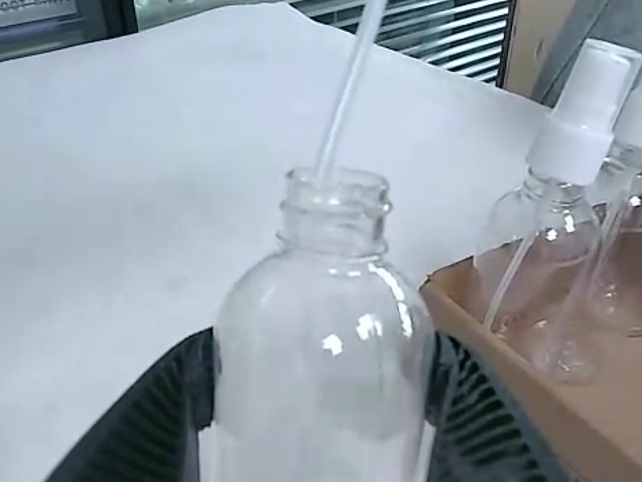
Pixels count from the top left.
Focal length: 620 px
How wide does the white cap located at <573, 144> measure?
roughly 1.8 cm
